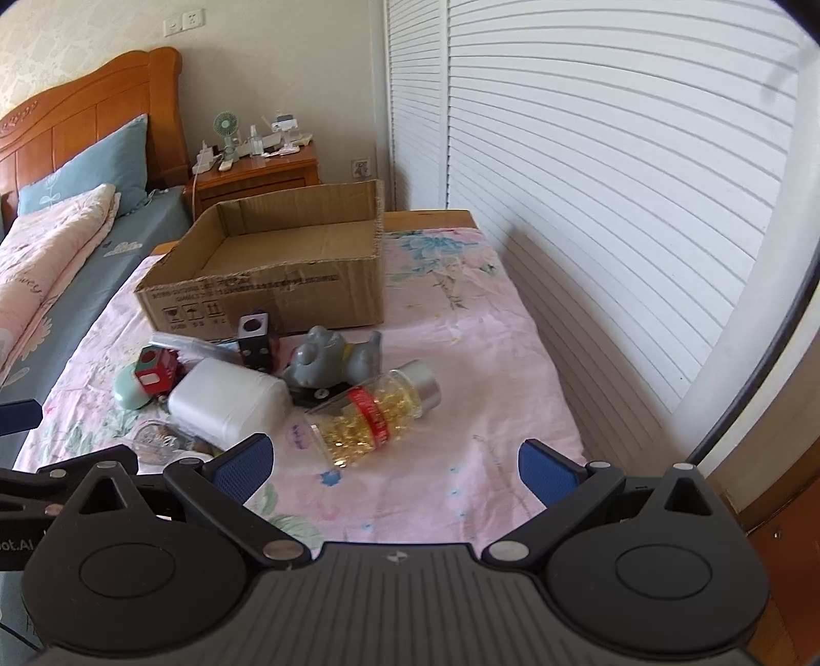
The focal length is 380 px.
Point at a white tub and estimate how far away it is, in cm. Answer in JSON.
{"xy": [228, 402], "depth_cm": 25.4}
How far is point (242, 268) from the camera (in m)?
0.450
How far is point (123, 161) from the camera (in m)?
0.954
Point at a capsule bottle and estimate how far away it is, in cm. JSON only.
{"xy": [377, 418], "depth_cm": 24.6}
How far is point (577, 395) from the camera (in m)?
0.528
